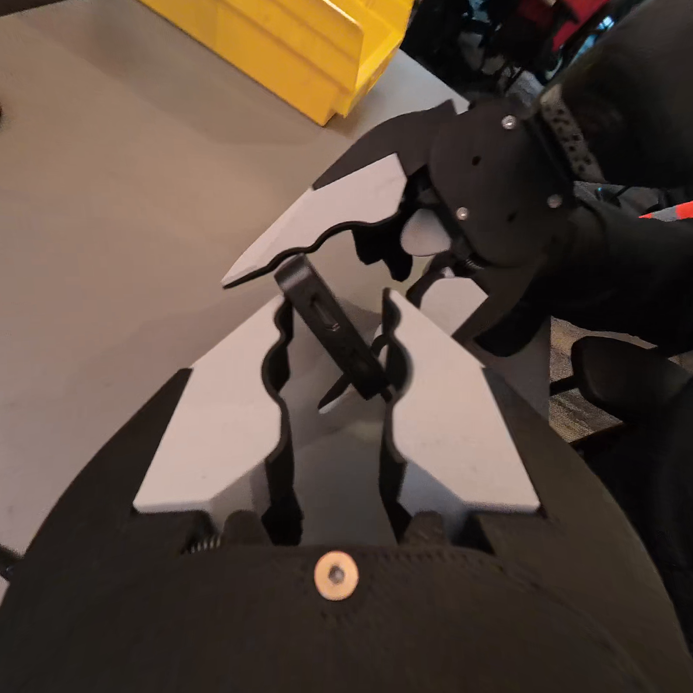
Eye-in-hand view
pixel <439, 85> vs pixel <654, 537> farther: pixel <439, 85>
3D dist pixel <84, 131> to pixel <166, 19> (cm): 19
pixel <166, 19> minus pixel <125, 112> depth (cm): 6
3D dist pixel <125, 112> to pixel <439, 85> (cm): 47
